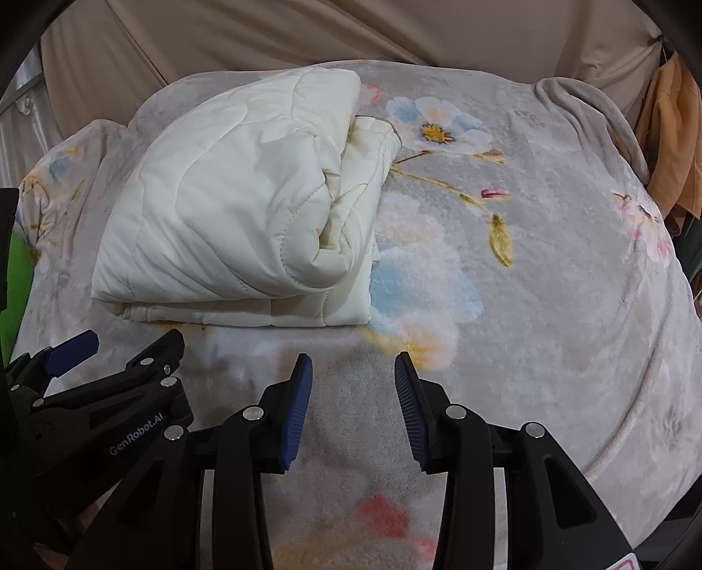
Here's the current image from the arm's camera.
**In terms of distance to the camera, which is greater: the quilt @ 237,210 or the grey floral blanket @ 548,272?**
grey floral blanket

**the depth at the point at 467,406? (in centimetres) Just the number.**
17

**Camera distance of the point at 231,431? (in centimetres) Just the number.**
7

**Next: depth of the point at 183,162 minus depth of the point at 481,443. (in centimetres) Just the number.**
8

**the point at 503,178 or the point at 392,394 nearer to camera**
point at 392,394

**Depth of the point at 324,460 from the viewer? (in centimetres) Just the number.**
15

